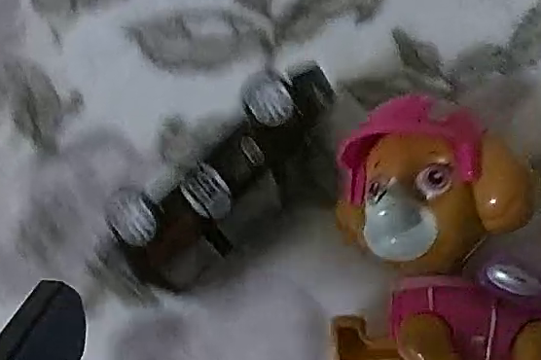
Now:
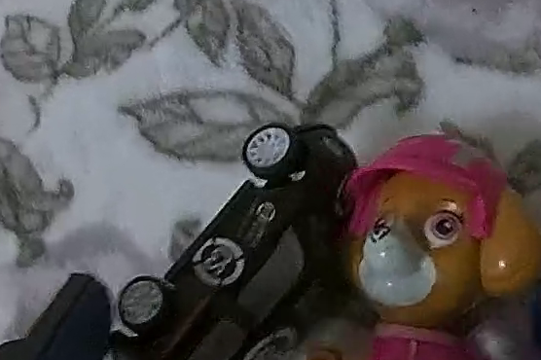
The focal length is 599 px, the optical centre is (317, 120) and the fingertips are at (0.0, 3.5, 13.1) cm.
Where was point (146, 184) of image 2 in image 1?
[142, 91]
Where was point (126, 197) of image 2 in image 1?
[126, 102]
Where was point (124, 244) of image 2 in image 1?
[120, 142]
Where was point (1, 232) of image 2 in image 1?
[21, 139]
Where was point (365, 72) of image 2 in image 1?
out of view
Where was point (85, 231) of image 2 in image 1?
[90, 132]
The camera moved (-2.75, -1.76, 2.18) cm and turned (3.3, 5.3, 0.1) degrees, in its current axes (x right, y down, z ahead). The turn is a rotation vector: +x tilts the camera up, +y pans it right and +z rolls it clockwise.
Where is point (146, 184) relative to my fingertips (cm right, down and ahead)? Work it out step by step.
Same point in image 1: (142, 91)
Lens distortion: small
Without the rotation = (142, 91) rotated by (-3.3, -5.3, -0.1) degrees = (80, 126)
Shift in x = 80 - 146 = -66 px
Pixels from centre = 80 - 317 = -237 px
Depth = (focal length * move right - pixels from centre * move ahead) / shift = (599 * (-2.75) - (-237) * 2.18) / (-66) = (-1647.25 - (-516.66)) / (-66) = -1130.59 / (-66) = 17.1 cm
Right of the camera: about -5.1 cm
Down from the camera: about 1.9 cm
From the fingertips = (right, down, depth) - fingertips = (-5.1, 1.9, 17.1) - (0.0, 3.5, 13.1) = (-5.1, -1.6, 4.0) cm
If I closed now, would that point be between the fingertips? no
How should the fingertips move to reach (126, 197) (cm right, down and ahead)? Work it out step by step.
Same point in image 1: (126, 102)
Lens distortion: small
Without the rotation = (126, 102) rotated by (-3.3, -5.3, -0.1) degrees = (63, 137)
Shift in x = 63 - 126 = -63 px
Pixels from centre = 63 - 317 = -254 px
Depth = (focal length * move right - pixels from centre * move ahead) / shift = (599 * (-2.75) - (-254) * 2.18) / (-63) = (-1647.25 - (-553.72)) / (-63) = -1093.53 / (-63) = 17.4 cm
Right of the camera: about -5.8 cm
Down from the camera: about 2.3 cm
From the fingertips = (right, down, depth) - fingertips = (-5.8, 2.3, 17.4) - (0.0, 3.5, 13.1) = (-5.8, -1.2, 4.3) cm
If I closed now, would that point be between the fingertips? no
